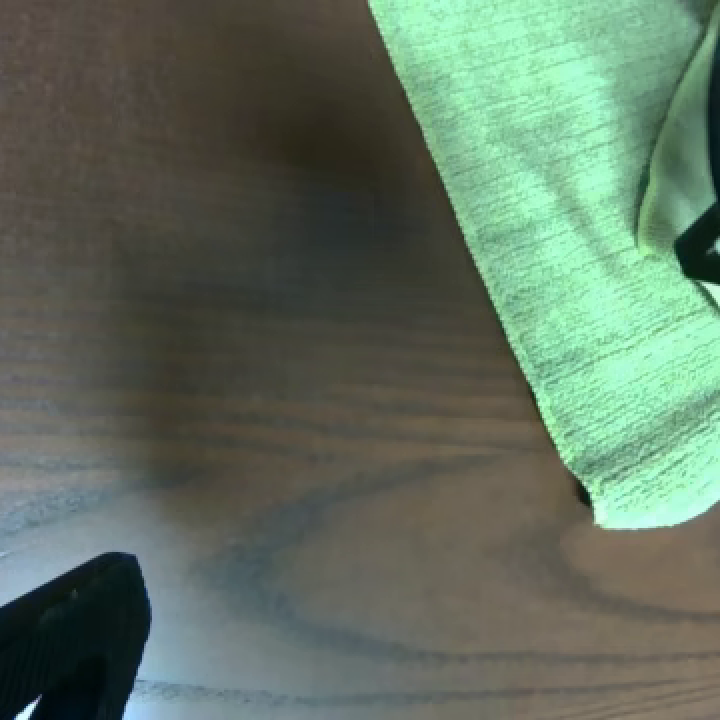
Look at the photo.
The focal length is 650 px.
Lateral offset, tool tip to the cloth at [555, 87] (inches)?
Right 2 in
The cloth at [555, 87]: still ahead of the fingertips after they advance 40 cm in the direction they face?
No
